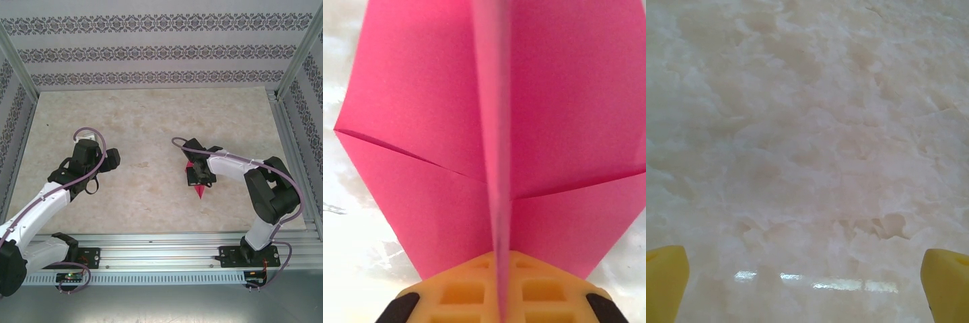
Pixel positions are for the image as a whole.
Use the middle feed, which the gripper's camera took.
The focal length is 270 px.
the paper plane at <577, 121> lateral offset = 2 centimeters to the right
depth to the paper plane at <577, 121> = 8 centimeters
